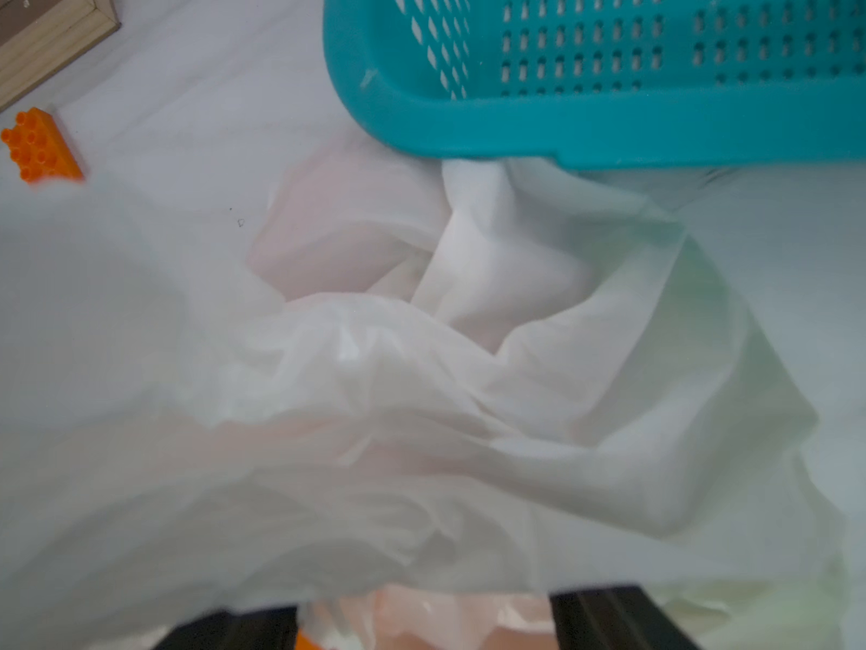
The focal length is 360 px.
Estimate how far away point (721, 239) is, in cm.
17.1
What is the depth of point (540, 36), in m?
0.19
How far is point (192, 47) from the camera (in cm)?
23.4
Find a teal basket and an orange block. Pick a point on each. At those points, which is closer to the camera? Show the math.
Teal basket: at (679, 106), depth ≈ 8.1 cm
Orange block: at (40, 152), depth ≈ 24.0 cm
Compare the depths: 8.1 < 24.0
Closer to the camera: teal basket
